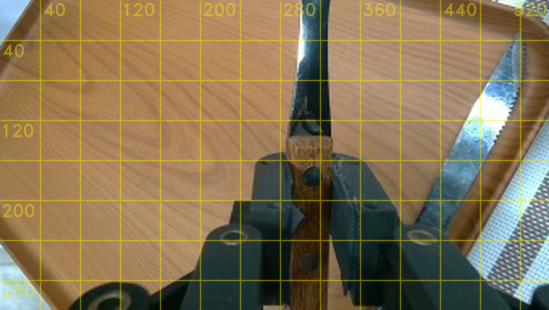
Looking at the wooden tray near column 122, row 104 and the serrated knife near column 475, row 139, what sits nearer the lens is the serrated knife.
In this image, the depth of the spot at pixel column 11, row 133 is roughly 29 cm.
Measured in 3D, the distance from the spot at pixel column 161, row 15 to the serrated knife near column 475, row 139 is 22 cm.
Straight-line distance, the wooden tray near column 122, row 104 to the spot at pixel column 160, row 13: 7 cm.
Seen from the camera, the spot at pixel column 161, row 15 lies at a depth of 26 cm.
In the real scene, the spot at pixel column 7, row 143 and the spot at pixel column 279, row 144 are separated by 24 cm, point to point.
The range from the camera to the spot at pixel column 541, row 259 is 14 cm.
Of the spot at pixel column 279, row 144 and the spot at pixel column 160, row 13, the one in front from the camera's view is the spot at pixel column 279, row 144.
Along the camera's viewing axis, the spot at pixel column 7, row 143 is 29 cm out.
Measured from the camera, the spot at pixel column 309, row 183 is 9 cm away.
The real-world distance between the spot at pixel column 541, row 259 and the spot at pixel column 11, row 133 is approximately 36 cm.
